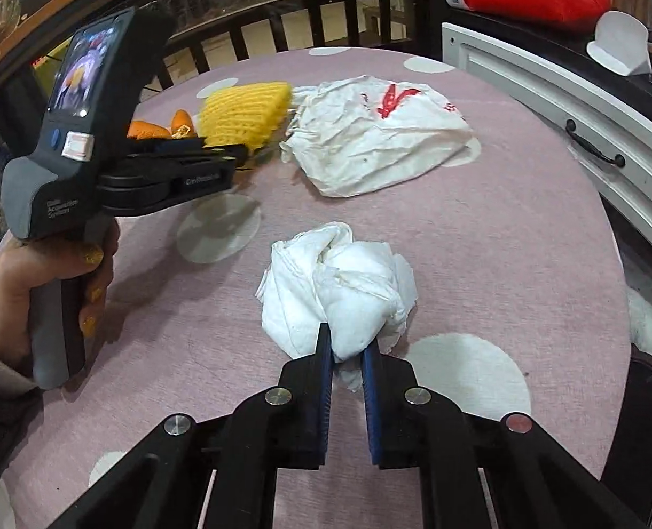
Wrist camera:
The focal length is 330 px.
Camera distance of the spot at (426,175)? Measure in m.
0.22m

How far away does the spot at (467,277) sit from the point where this was shot? Measure in m.
0.16m

How much distance separates the camera from the spot at (520,66)? Measure in m.
0.38m

For this image, determine the depth of the spot at (328,205). Measure in m.
0.22m

what is distance between the spot at (426,175) and the spot at (202,349)
Measure in m.
0.19m

